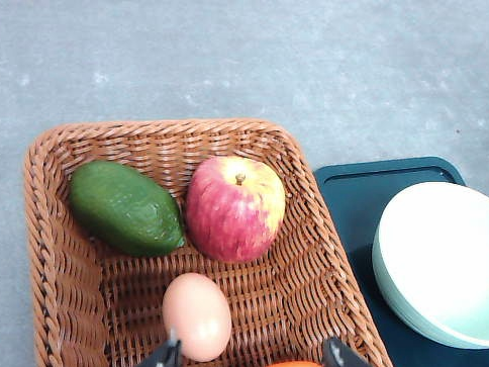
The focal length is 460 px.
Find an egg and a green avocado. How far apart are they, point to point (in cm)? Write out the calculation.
Egg: pixel (195, 303), depth: about 29.0 cm
Green avocado: pixel (118, 204), depth: about 29.9 cm
Gap in the image plane: about 8.1 cm
Depth gap = 29.9 - 29.0 = 0.9 cm
Total distance = sqrt(gap in the image plane^2 + depth gap^2) = sqrt(8.1^2 + 0.9^2) = 8.1 cm
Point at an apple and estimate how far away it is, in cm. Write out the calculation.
Position in the image: (235, 201)
Edges: (235, 157), (235, 261)
Size in pixels = 261 - 157 = 104 px
Physical size: about 7.4 cm
Distance = focal length * physical size / size in pixels = 460 * 7.4 / 104 = 32.7 cm
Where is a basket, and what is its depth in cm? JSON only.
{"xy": [296, 297], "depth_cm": 33.9}
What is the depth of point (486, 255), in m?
0.395
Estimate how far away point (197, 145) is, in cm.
35.5
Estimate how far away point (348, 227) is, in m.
0.411
